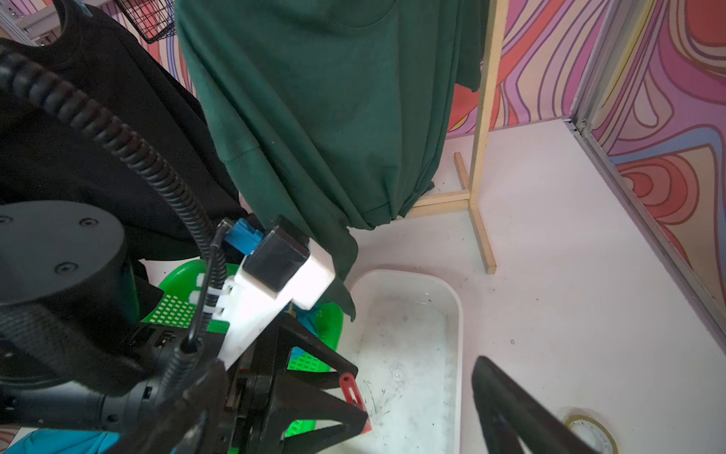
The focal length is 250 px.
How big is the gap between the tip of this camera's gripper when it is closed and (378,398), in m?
0.316

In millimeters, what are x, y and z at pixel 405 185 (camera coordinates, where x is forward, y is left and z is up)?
(408, -88, 62)

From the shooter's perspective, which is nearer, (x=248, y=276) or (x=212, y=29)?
(x=248, y=276)

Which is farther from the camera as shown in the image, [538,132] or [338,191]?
[538,132]

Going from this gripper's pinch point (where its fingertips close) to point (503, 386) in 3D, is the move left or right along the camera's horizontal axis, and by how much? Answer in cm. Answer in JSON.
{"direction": "right", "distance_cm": 4.8}

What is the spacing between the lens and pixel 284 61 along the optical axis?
20.7 cm

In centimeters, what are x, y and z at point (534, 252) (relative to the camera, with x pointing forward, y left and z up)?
(41.7, -30.2, -4.0)

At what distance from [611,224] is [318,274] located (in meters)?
0.516

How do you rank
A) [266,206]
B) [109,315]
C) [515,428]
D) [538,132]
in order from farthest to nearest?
[538,132] → [266,206] → [109,315] → [515,428]

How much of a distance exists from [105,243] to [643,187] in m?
0.702

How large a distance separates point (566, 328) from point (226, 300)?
428 millimetres

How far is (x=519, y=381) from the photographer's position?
325mm

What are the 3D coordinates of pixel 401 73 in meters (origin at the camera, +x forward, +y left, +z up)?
(0.286, -0.057, 0.161)

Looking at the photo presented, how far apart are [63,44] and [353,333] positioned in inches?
21.30

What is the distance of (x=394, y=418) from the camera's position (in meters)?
0.337

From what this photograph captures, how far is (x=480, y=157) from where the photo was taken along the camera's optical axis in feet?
1.308

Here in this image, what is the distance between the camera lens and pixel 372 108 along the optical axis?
27.5 cm

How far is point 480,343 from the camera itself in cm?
36.2

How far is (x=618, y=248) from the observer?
15.21 inches

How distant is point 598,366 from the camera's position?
0.314 m

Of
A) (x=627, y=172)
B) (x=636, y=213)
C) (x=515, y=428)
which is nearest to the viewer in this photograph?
(x=515, y=428)

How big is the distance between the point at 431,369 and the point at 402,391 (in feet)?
0.159

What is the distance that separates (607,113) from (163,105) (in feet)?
2.864

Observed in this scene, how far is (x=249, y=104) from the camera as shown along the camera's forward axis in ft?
0.610

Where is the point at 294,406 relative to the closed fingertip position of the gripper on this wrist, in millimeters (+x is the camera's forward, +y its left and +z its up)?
(60, 35, -52)

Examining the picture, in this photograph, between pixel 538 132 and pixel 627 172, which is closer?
pixel 627 172

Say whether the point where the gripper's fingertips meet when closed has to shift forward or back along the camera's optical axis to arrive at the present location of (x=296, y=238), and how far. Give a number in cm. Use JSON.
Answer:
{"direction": "forward", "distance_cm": 4.5}
